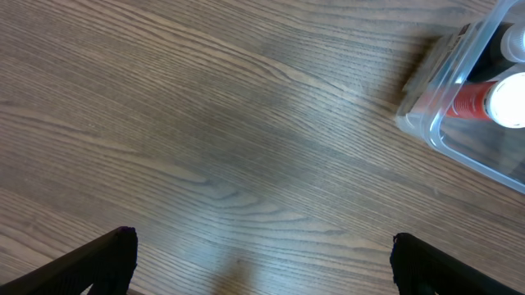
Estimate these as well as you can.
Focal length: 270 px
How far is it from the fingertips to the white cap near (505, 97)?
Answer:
177 mm.
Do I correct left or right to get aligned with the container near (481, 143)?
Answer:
Right.
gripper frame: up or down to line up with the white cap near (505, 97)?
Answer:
Up.
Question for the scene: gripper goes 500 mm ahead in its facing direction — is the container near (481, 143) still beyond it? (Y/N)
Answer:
N.
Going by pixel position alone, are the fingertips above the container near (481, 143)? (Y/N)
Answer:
N.
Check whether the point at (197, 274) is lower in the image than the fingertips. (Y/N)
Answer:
Y.
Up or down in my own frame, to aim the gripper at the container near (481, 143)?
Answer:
Down.
